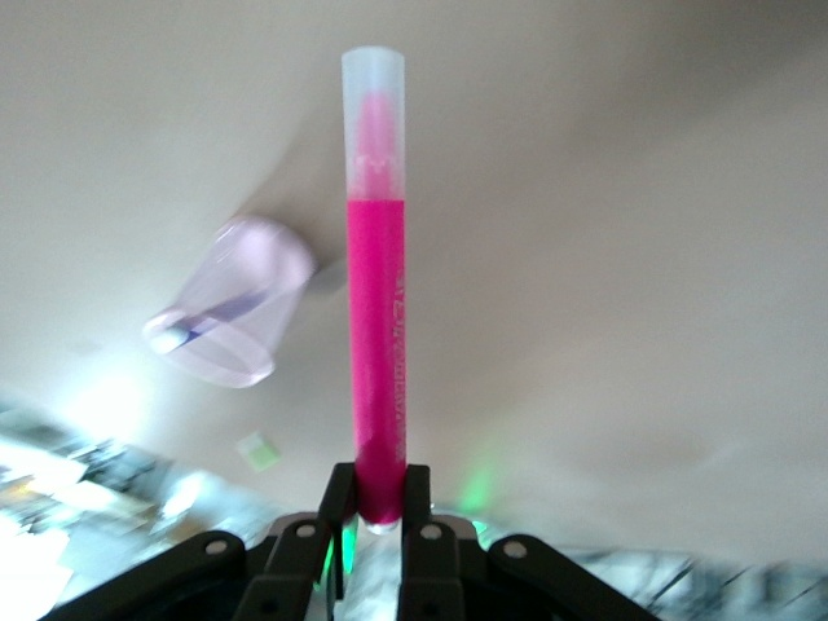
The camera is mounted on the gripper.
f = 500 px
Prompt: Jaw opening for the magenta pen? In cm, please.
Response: 1.4

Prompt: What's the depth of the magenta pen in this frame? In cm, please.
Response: 11.8

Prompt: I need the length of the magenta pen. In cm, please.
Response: 13.0

